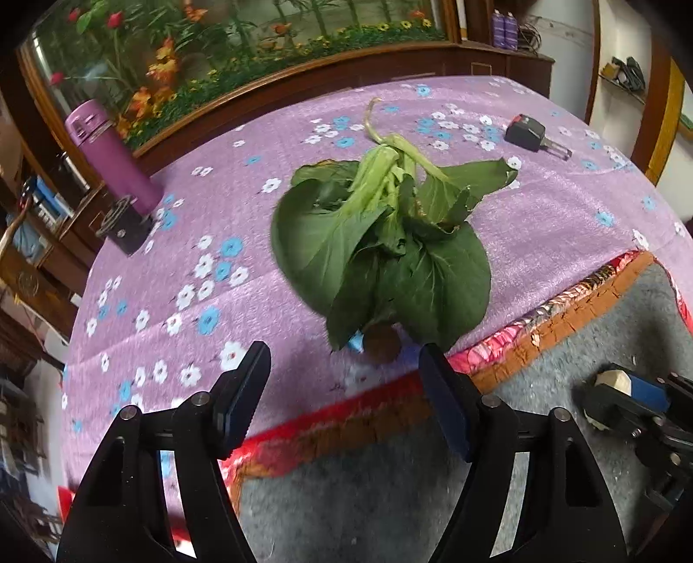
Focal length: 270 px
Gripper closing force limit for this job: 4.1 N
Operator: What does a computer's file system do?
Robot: It organises how files are stored and found on a drive.
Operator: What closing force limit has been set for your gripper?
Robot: 4.1 N
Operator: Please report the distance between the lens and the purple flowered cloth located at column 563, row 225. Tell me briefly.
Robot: Depth: 16.7 centimetres.
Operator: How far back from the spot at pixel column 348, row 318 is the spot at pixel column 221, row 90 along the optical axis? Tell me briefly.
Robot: Around 67.5 centimetres, I think.
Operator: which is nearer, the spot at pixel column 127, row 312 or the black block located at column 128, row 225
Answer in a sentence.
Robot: The spot at pixel column 127, row 312 is the nearer one.
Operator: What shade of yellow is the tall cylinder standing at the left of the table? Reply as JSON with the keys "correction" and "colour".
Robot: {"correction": "The tall cylinder at the left is not yellow", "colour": "purple"}
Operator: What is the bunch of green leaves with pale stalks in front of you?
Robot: A leafy green vegetable
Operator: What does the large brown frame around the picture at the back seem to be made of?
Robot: Wood
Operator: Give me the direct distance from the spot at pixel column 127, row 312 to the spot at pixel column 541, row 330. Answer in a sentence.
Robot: I'd say 37.0 centimetres.
